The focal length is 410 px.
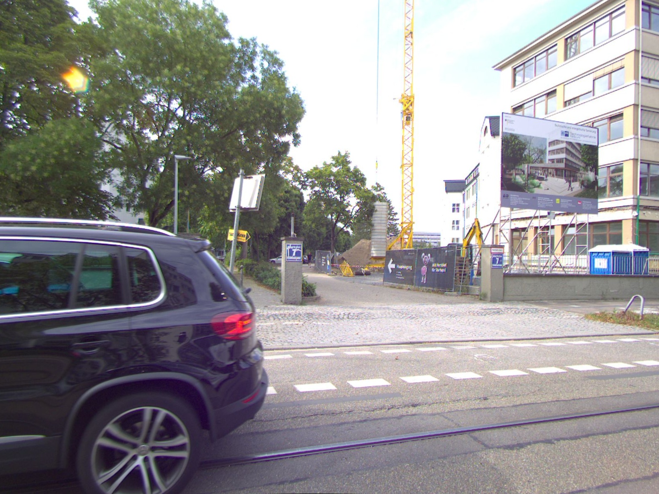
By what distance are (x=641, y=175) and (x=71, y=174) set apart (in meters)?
37.0

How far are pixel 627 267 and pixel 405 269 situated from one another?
9.86 m

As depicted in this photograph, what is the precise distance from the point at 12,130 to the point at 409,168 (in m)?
31.3

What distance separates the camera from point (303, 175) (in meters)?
41.2

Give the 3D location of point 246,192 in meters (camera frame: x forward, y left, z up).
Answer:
(7.90, 1.64, 1.03)

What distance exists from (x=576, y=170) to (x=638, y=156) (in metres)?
18.9

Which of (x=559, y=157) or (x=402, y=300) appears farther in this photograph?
(x=559, y=157)

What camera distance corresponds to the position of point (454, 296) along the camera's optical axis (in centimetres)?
1482

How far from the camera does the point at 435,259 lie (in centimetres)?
1817

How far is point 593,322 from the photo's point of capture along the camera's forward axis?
10.7 m

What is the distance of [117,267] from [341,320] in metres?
7.74

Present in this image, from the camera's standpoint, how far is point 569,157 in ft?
55.7

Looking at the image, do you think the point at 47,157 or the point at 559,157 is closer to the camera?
the point at 47,157

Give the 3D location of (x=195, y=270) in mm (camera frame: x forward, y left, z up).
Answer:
(2784, 934, -156)

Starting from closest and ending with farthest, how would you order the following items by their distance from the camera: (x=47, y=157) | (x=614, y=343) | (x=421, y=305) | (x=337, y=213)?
(x=614, y=343), (x=421, y=305), (x=47, y=157), (x=337, y=213)

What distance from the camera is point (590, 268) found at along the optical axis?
755 inches

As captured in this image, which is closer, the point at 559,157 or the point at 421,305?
the point at 421,305

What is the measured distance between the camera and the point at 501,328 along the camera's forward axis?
31.5ft

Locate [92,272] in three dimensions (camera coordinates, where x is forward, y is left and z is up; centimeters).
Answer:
(257, 153, -16)

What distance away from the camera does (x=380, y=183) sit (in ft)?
138

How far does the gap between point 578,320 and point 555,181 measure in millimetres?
7511

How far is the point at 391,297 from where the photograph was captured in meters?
14.5

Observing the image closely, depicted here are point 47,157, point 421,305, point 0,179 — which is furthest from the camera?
point 0,179
